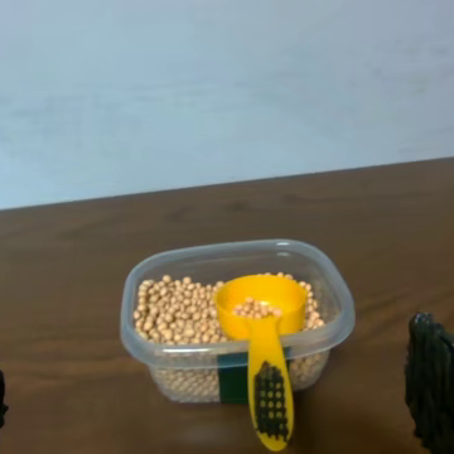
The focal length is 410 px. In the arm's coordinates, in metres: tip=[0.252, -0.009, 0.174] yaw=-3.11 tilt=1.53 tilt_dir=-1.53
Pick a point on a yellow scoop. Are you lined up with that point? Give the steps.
Yellow scoop: at (276, 290)
Where the gripper would land if lowered straight down: below the picture
Gap right in the picture ~ 0.056 m
Gap up in the picture ~ 0.194 m
Picture right, in the arm's axes = (cos(yaw), sin(yaw)) = (cos(-3.11), sin(-3.11)) = (-1.000, -0.032)
Picture up, in the arm's axes = (-sin(yaw), cos(yaw)) = (0.032, -1.000)
Move = gap right * picture right + gap up * picture up = 0.056 * (-1.000, -0.032) + 0.194 * (0.032, -1.000) = (-0.050, -0.196) m
Target = tip + move = (0.252, -0.009) + (-0.050, -0.196) = (0.202, -0.205) m
Length of the move = sqrt((-0.050)**2 + (-0.196)**2) = 0.202 m
Lined up (within 0.02 m)? 0.202 >= 0.02, so no
